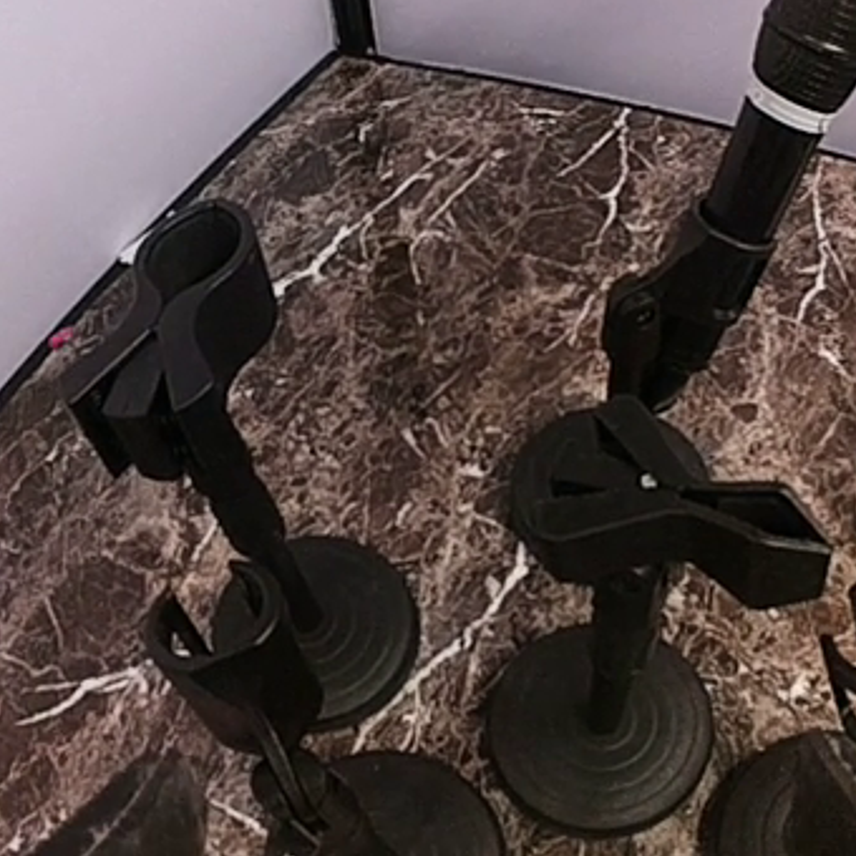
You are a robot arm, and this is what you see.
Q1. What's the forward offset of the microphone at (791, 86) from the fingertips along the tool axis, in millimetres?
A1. 238 millimetres in the pointing direction.

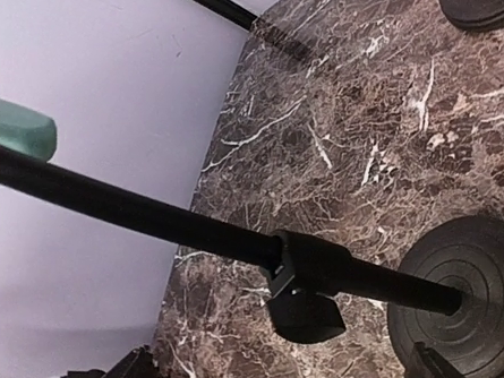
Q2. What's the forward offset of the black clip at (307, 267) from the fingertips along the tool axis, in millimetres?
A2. 42 millimetres in the pointing direction.

